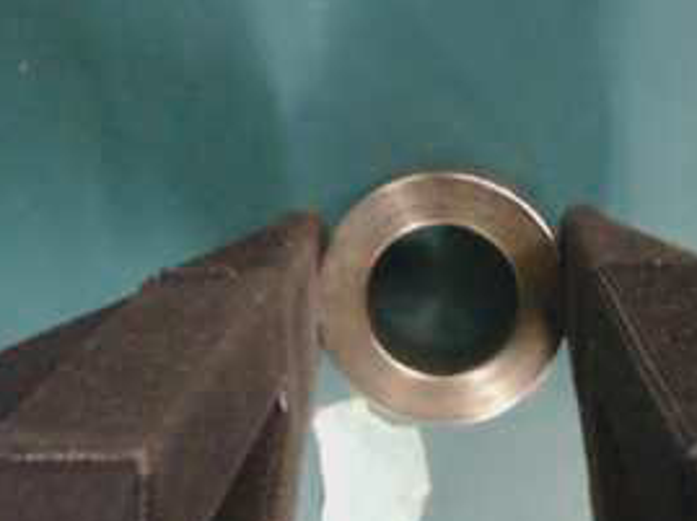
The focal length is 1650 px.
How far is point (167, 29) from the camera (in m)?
0.163
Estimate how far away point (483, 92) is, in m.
0.164
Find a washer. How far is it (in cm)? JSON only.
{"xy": [441, 296], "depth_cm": 17.6}
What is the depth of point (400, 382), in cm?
17.1
